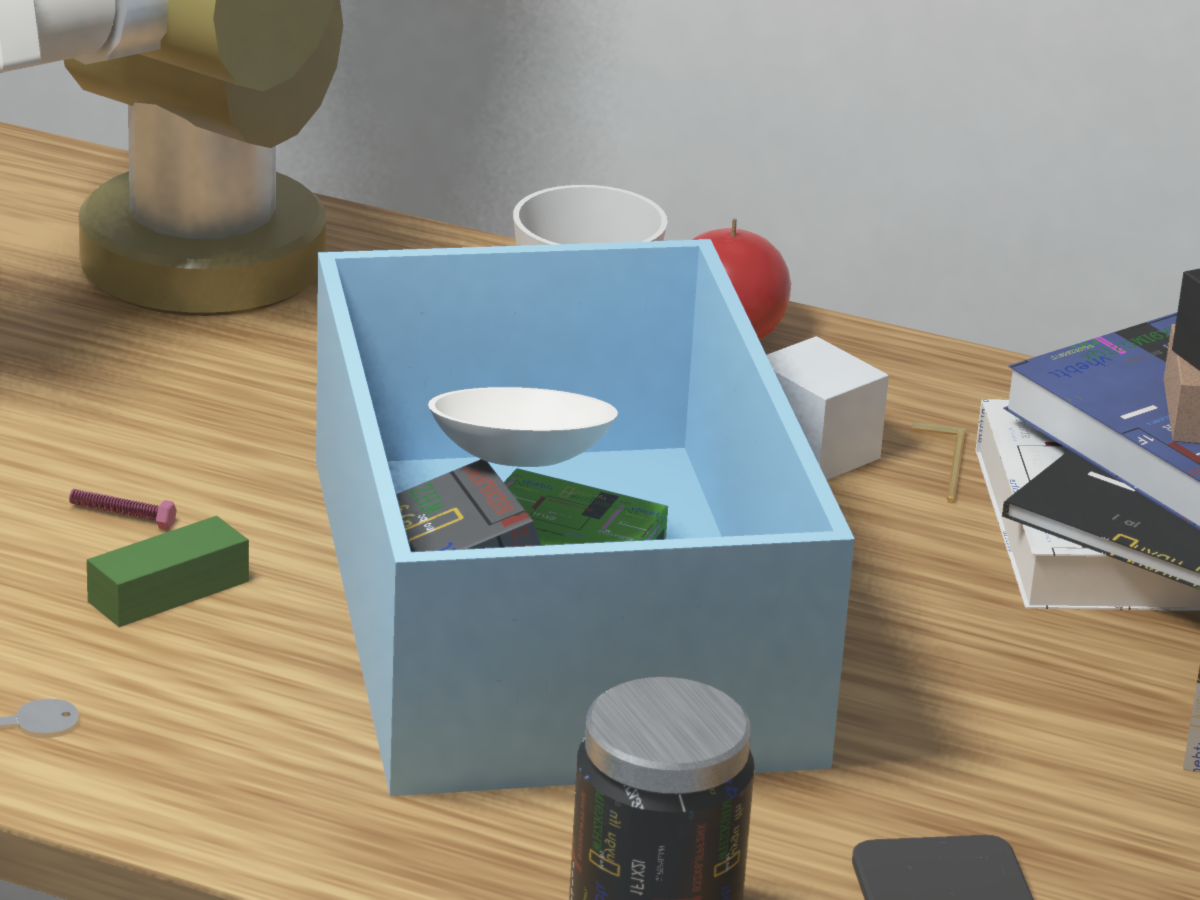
depth at the hex key at (956, 455) (centimetres): 178
estimated 3D distance, the spot at (861, 541) to the jar at (662, 794) (centimetres): 38
depth order the jar at (662, 794) vs the block at (834, 403) - farther: block
camera-to-spot at (160, 790) distance (centimetres): 148
camera range to the spot at (179, 105) (centimetres): 184
